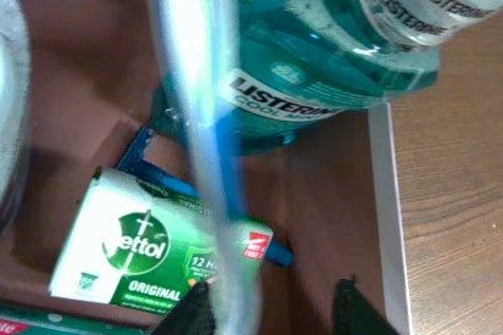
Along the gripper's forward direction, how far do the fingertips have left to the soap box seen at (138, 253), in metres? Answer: 0.065 m
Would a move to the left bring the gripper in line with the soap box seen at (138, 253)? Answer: yes
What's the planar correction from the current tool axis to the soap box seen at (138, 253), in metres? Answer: left: 0.059 m, down: 0.039 m
